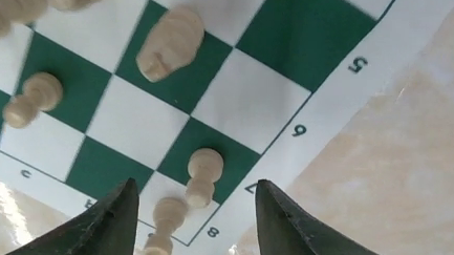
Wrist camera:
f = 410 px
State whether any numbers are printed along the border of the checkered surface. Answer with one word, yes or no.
Yes
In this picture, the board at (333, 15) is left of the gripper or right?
Right
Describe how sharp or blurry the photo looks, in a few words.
Somewhat soft and blurry
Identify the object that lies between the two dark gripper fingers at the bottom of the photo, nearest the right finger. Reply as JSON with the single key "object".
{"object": "chess piece"}
